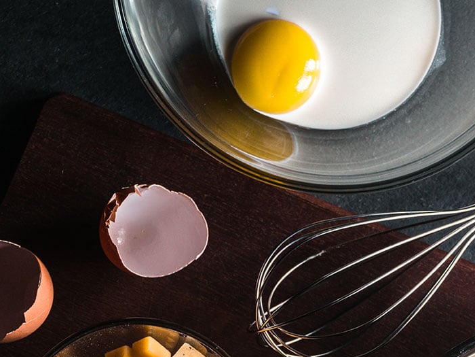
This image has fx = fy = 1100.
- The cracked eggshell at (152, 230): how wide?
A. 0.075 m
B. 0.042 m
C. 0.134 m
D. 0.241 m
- B
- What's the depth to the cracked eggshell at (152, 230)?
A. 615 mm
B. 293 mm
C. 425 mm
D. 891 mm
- C
